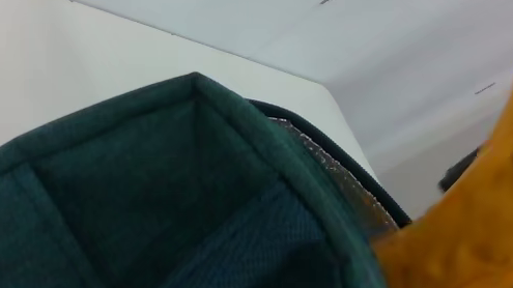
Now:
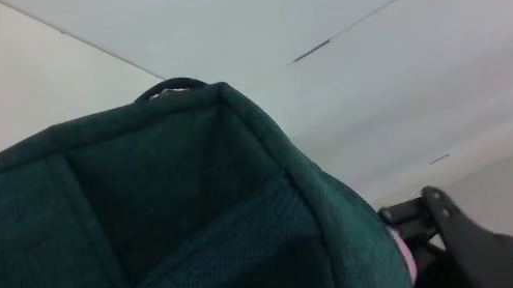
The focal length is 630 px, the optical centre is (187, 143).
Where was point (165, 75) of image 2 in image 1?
[184, 33]
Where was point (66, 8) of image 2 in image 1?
out of view
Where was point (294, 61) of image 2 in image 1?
[320, 4]
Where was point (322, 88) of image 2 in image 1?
[352, 29]
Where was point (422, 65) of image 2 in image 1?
out of view
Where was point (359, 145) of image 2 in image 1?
[396, 83]
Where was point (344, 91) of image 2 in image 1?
[376, 30]
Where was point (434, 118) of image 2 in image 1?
[476, 48]
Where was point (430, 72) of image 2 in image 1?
[468, 0]
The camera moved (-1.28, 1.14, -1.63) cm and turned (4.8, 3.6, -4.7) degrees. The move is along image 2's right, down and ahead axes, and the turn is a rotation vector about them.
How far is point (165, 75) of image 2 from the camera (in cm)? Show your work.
Match in image 1: (184, 33)
Lens distortion: small
With the camera's turn undone = (184, 33) rotated by (-4.8, -3.6, 4.7) degrees = (151, 85)
Parallax in x = 151 - 165 = -14 px
Pixels from centre = 151 - 187 = -36 px
Depth = (focal length × move right - pixels from centre × move ahead) / parallax = (630 × (-1.28) - (-36) × (-1.63)) / (-14) = (-806.4 - 58.68) / (-14) = -865.08 / (-14) = 61.8 cm
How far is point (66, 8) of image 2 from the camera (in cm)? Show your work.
Match in image 1: out of view, so can't triangulate
Depth ≈ 48.7 cm
